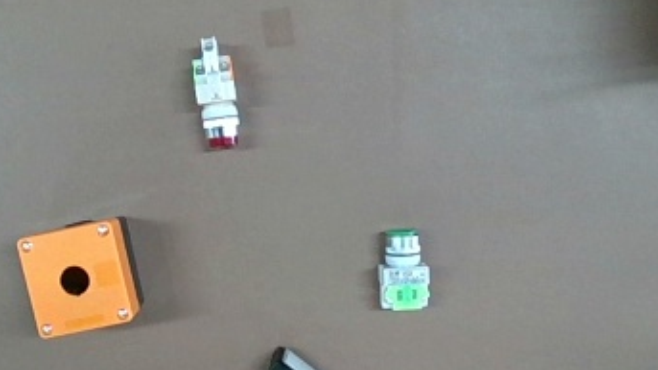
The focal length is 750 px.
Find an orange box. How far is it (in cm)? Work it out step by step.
Location: (81, 278)
Opposite edges: (70, 227), (91, 328)
Apparent size = √((91 − 70)² + (328 − 227)²) = 103 px
True size ≈ 7.7 cm
Distance = focal length × true size ÷ apparent size = 750 × 7.7 ÷ 103 = 56.1 cm
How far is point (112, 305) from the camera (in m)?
0.554
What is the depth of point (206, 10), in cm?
59.3
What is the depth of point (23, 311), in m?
0.612
